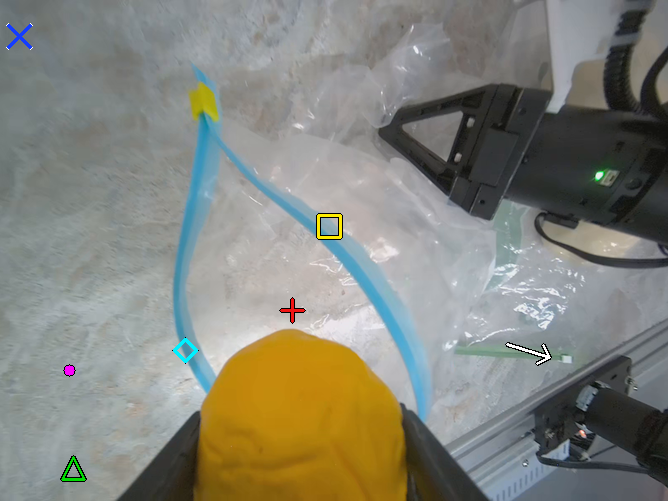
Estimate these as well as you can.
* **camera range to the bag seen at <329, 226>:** 23.3 centimetres
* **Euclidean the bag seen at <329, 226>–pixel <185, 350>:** 14.3 centimetres
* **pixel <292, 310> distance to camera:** 23.0 centimetres
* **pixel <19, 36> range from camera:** 13.7 centimetres
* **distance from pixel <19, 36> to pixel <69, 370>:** 18.5 centimetres
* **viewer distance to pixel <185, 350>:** 19.6 centimetres
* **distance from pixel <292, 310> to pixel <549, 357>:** 37.5 centimetres
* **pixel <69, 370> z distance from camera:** 16.5 centimetres
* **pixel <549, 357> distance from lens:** 40.2 centimetres
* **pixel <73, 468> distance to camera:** 17.3 centimetres
